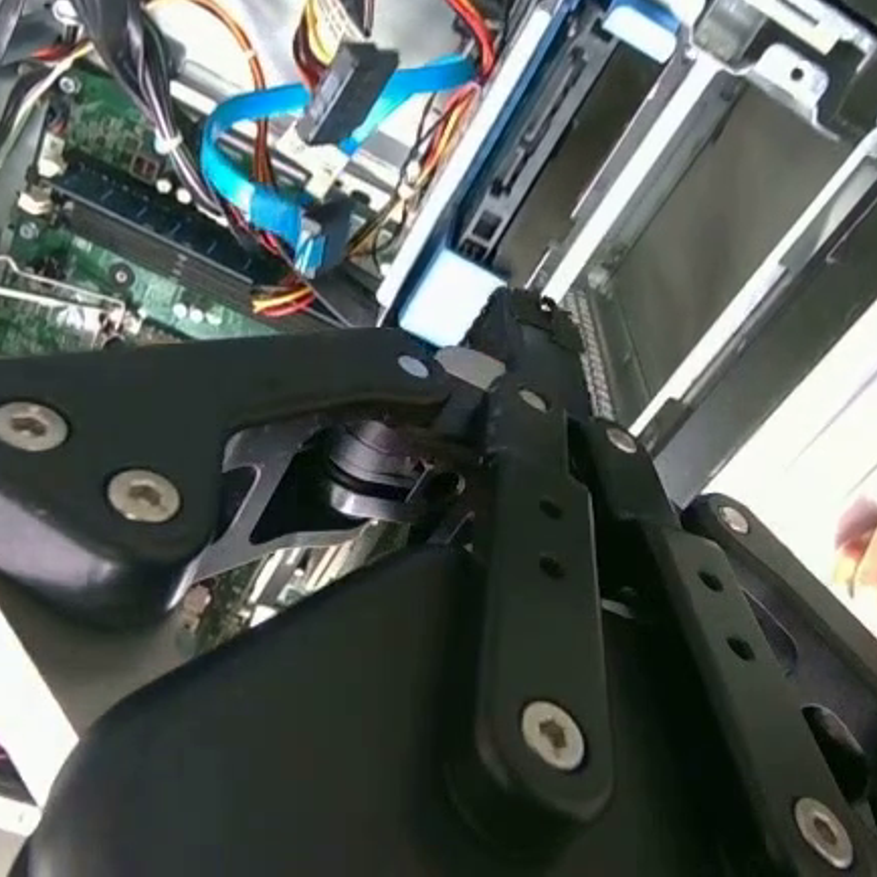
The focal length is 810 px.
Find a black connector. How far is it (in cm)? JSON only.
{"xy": [360, 69], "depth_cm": 16.3}
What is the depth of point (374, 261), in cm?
30.7
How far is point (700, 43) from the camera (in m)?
0.187
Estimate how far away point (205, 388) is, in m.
0.089
